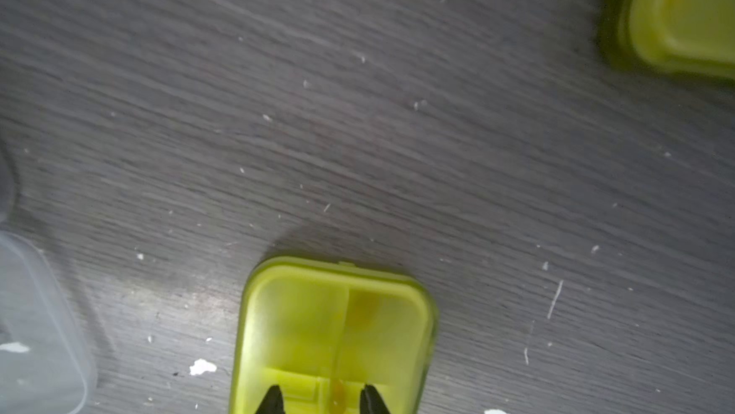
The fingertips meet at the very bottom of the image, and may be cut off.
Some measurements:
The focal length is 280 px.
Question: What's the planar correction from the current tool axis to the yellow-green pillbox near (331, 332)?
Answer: left: 0 millimetres and up: 13 millimetres

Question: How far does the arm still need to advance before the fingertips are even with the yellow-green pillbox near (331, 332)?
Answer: approximately 15 millimetres

